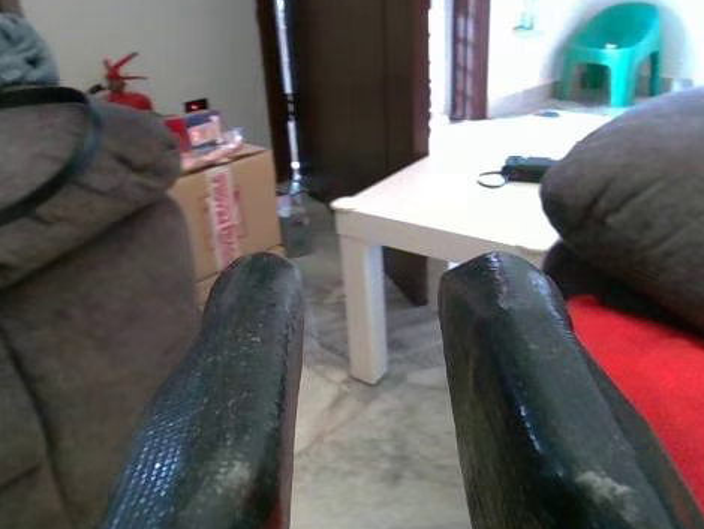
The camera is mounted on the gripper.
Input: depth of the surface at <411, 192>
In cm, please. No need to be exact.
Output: I'd estimate 103cm.
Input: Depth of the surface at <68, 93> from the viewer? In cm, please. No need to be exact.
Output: It's roughly 67cm from the lens.
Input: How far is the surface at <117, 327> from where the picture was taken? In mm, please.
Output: I'd estimate 715mm.
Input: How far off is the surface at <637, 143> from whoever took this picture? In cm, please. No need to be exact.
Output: 46cm or so.
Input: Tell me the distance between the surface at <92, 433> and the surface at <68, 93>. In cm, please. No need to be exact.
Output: I get 41cm.
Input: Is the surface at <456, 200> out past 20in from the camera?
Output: Yes
